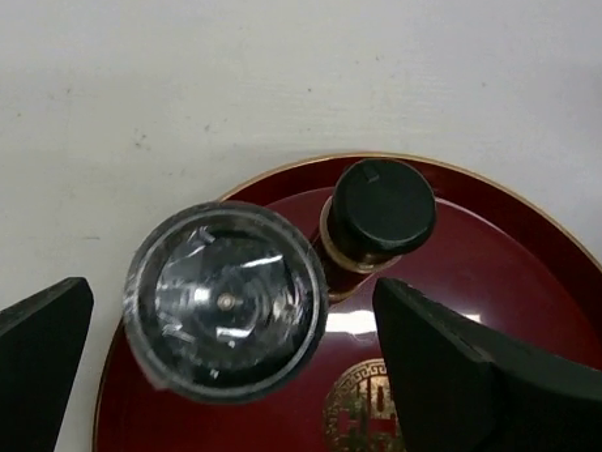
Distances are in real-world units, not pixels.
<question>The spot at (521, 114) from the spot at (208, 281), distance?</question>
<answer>29.1 cm</answer>
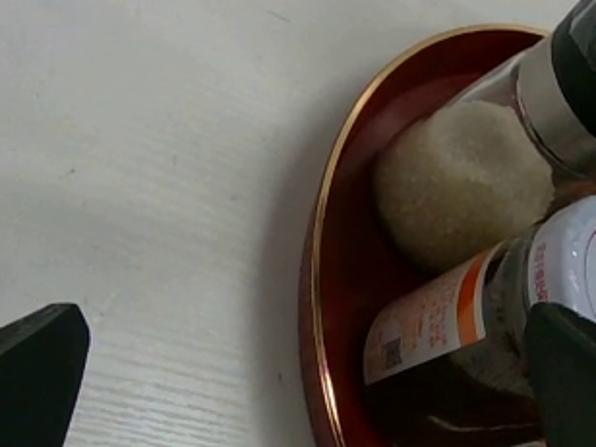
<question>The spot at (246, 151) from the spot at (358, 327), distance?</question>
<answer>7.5 cm</answer>
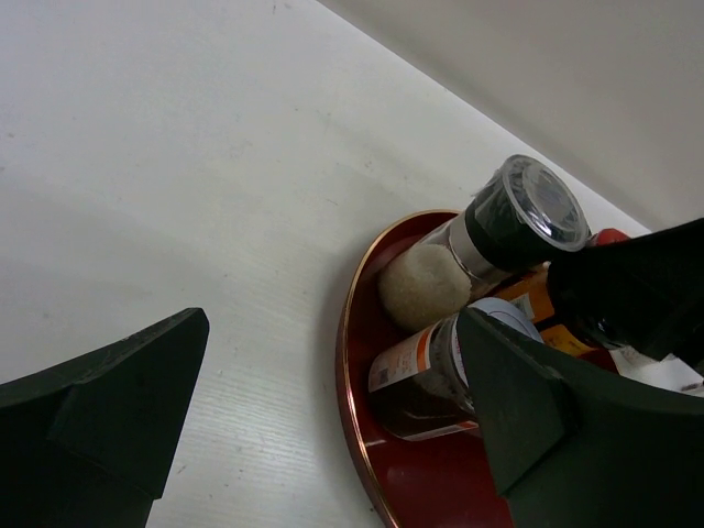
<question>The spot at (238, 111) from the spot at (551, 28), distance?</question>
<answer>38.2 cm</answer>
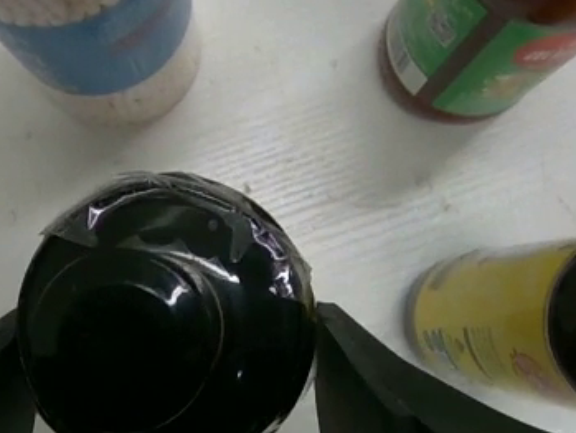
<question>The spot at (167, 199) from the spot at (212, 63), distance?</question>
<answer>13.5 cm</answer>
